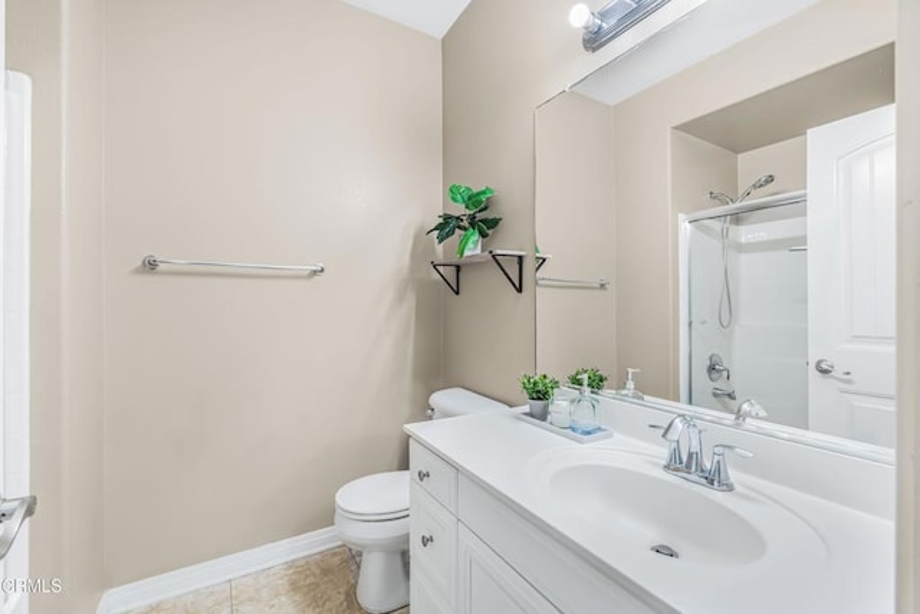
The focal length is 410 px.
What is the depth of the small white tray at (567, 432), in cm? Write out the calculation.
Endpoints: (516, 416), (612, 435)
Real size ≈ 28.9 cm
Size in the image = √((612 − 516)² + (435 − 416)²) = 98 px
Distance = focal length × real size / size in the image = 410 × 28.9 / 98 = 120.9 cm
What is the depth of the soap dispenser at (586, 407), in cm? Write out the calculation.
Endpoints: (582, 373), (590, 435)
Real size ≈ 19.6 cm
Size in the image = √((590 − 582)² + (435 − 373)²) = 63 px
Distance = focal length × real size / size in the image = 410 × 19.6 / 63 = 127.6 cm
